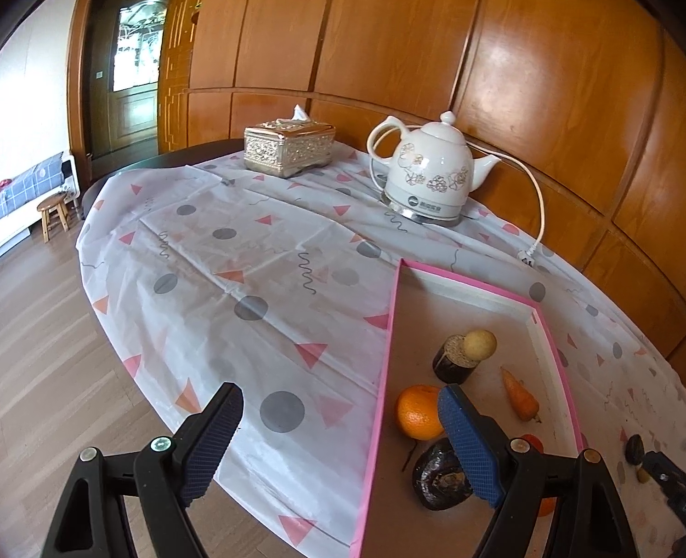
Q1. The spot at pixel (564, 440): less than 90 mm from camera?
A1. no

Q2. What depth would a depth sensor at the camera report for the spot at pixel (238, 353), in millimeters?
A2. 202 mm

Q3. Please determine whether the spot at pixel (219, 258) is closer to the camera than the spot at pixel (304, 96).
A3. yes

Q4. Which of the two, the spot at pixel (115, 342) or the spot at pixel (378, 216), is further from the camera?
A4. the spot at pixel (378, 216)

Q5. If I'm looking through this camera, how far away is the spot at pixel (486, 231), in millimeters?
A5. 492 mm

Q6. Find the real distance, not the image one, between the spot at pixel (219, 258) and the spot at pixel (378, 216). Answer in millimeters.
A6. 241 mm

